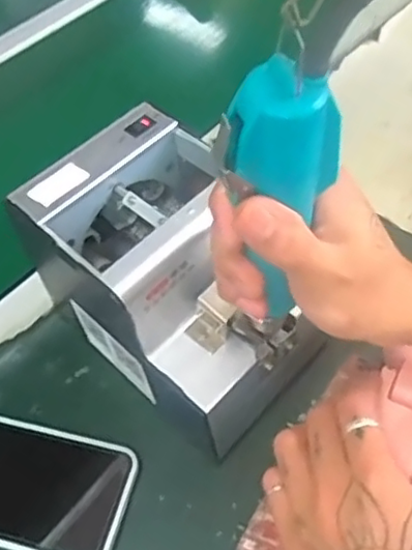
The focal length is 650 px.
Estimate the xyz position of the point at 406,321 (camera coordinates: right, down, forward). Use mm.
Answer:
(104, 22, 340)

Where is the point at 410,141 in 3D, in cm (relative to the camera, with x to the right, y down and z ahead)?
(20.0, -13.2, 61.6)

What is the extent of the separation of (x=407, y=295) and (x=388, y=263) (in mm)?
23

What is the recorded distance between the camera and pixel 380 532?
1.085 feet

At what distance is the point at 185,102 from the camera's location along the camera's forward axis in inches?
52.26

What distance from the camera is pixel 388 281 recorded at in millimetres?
326

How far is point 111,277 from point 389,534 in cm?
19.4

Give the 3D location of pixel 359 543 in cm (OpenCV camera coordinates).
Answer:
(7.4, 12.5, 33.4)

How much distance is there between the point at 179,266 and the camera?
401 mm

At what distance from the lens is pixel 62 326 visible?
0.535 m

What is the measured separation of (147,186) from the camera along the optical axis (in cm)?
48.6

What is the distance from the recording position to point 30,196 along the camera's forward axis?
42.7 cm

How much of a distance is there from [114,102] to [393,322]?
1.090 metres

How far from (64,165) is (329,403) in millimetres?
226

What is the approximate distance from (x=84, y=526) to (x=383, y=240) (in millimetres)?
271

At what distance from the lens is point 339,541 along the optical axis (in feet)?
1.119

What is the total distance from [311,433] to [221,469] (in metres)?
0.110

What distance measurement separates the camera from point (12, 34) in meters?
0.788
